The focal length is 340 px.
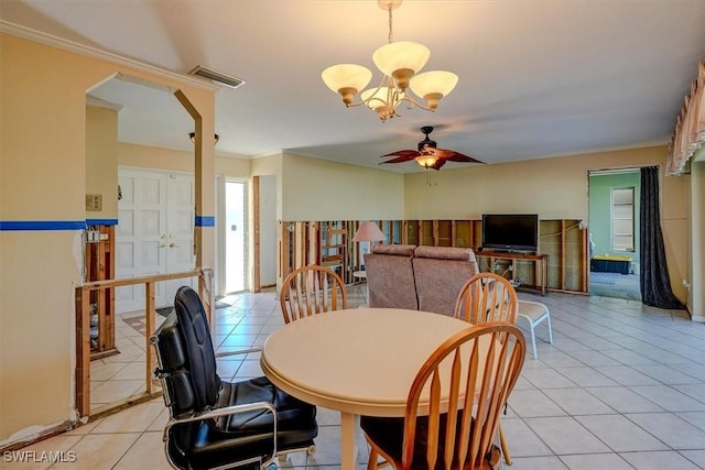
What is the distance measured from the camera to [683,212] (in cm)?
477

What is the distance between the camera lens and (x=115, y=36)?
2016 millimetres

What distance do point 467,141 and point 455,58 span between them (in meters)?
2.62

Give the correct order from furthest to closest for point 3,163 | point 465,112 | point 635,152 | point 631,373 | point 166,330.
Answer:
point 635,152 → point 465,112 → point 631,373 → point 3,163 → point 166,330

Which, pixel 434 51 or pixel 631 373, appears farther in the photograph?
pixel 631 373

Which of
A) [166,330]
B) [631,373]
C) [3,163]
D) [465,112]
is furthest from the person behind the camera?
[465,112]

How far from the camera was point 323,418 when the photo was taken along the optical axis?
220 cm

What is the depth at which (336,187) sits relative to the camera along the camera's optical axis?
20.5ft

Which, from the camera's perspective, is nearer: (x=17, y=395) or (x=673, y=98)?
(x=17, y=395)

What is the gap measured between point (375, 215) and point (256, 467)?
6.14m

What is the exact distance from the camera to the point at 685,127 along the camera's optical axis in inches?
107

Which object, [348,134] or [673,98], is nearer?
[673,98]

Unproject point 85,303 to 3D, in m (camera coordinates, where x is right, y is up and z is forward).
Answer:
(-1.70, -0.43, 2.15)

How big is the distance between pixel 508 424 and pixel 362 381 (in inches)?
57.9

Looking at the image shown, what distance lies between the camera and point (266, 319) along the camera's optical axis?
429 centimetres

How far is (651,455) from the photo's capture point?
1826 mm

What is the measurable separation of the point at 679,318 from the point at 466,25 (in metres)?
4.76

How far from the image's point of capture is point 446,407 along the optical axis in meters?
1.11

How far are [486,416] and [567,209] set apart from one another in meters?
5.79

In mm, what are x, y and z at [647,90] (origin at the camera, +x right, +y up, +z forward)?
(2548, 1248, 2916)

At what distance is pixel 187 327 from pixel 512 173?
6470 mm

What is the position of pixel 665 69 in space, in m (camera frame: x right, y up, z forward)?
(2.33, 1.23, 2.51)

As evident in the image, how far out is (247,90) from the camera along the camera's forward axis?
9.39 feet
